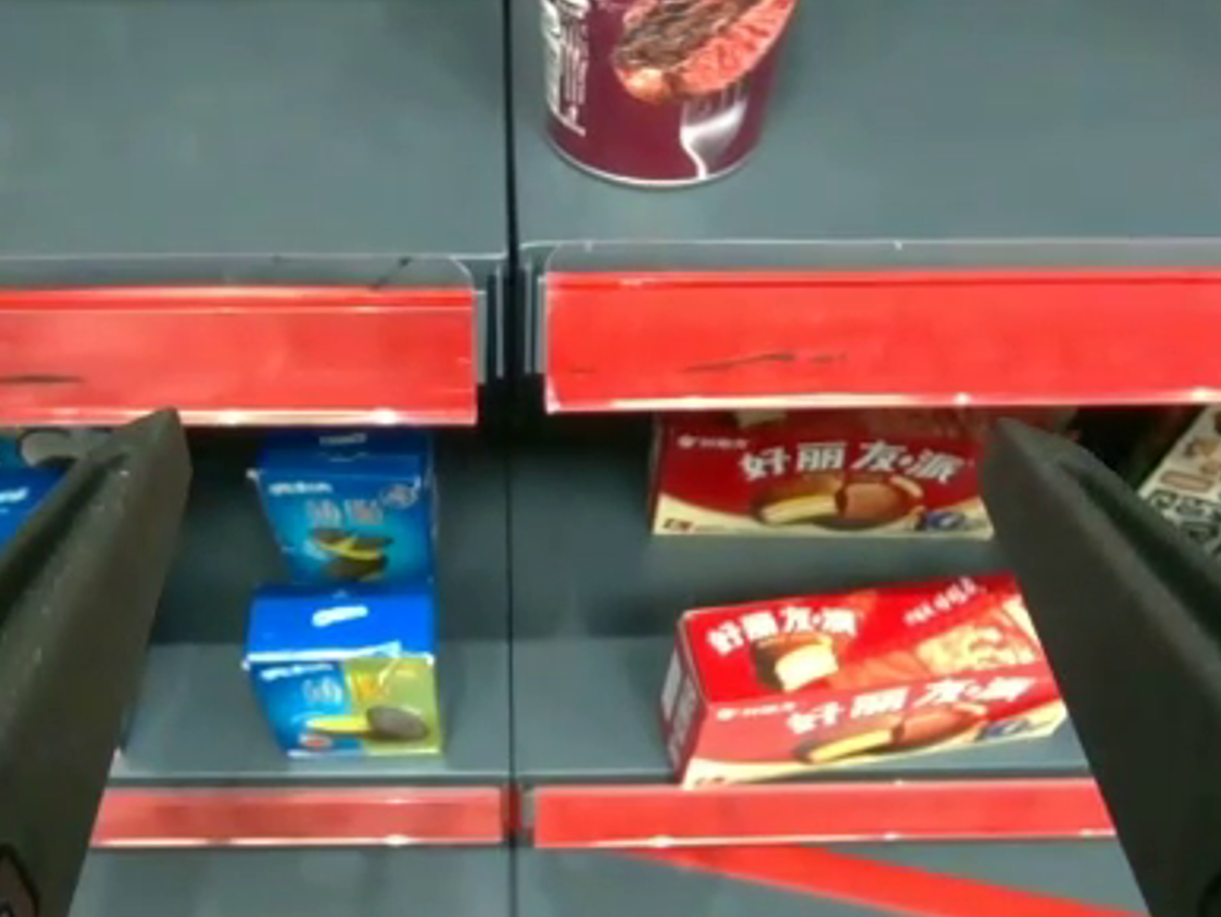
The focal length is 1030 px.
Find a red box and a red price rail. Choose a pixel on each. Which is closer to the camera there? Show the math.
Red box: at (877, 675), depth ~ 55.9 cm
Red price rail: at (808, 324), depth ~ 33.3 cm
Compare the depths: 33.3 < 55.9
Answer: red price rail
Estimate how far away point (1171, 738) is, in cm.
8.8
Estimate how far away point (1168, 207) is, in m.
0.344
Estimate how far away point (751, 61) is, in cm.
33.0
